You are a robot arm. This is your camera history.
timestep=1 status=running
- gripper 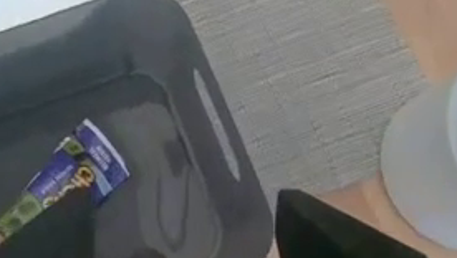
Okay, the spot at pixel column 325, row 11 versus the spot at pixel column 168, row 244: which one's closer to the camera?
The spot at pixel column 168, row 244.
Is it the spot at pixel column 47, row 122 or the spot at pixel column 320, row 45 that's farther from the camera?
The spot at pixel column 320, row 45.
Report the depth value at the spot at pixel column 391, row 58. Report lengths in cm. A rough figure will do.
Approximately 34 cm.
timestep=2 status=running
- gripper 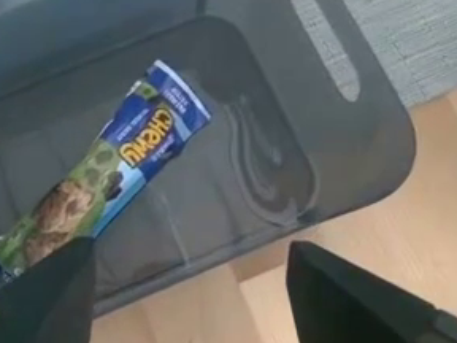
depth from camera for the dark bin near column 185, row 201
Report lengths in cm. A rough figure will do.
Approximately 26 cm.
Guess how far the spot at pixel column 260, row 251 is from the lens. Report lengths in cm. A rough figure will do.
Approximately 26 cm.
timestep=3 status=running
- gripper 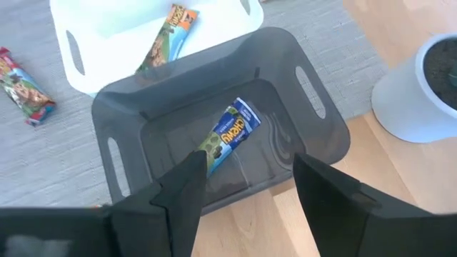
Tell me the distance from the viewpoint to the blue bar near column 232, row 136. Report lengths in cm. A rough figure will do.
Approximately 24 cm.
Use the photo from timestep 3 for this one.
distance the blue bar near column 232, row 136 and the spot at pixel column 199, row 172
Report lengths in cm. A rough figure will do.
Approximately 15 cm.
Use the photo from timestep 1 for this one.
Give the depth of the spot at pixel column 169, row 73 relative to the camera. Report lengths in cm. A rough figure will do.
Approximately 29 cm.
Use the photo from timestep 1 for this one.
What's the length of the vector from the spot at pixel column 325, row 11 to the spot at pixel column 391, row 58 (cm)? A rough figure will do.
Approximately 5 cm.
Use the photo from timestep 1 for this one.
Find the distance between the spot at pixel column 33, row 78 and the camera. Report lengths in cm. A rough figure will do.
Approximately 26 cm.
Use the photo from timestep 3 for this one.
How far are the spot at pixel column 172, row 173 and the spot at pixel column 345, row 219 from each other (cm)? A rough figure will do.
Approximately 6 cm.
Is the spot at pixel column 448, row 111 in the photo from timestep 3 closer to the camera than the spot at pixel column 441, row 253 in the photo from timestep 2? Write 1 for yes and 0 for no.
1
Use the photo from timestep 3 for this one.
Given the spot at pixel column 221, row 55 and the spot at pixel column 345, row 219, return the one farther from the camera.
The spot at pixel column 221, row 55.
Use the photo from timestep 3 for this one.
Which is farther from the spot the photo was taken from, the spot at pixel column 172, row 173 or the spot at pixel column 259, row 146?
The spot at pixel column 259, row 146.
